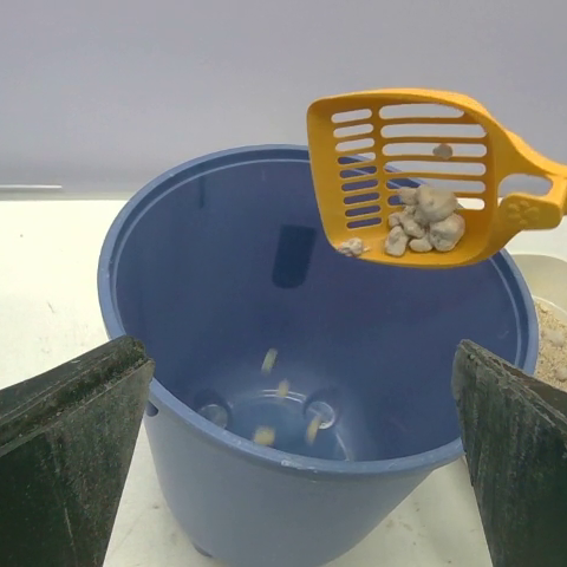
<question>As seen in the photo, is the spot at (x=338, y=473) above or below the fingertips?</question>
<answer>below</answer>
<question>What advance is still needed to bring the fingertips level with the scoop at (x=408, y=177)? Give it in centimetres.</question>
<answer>about 15.9 cm</answer>
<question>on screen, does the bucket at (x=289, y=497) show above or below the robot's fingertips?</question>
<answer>below</answer>
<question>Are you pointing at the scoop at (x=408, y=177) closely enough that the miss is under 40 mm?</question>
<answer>nope</answer>
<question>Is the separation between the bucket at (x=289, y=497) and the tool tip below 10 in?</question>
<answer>yep</answer>
